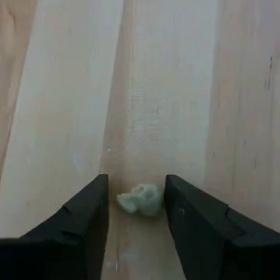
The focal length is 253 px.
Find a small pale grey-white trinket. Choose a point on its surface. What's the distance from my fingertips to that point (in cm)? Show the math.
Where the fingertips would meet: pixel (138, 186), depth ≈ 11.0 cm
Small pale grey-white trinket: pixel (141, 199), depth ≈ 10.4 cm
Ahead = object depth - fingertip depth = 10.4 - 11.0 = -0.6 cm
Right of the fingertips ≈ 0.1 cm
Down from the fingertips ≈ 0.4 cm
Distance = √(ahead² + right² + down²) = √((-0.6)² + 0.1² + 0.4²) = 0.7 cm
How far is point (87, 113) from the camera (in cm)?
11.3
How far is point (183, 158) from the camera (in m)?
0.11
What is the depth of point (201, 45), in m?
0.12
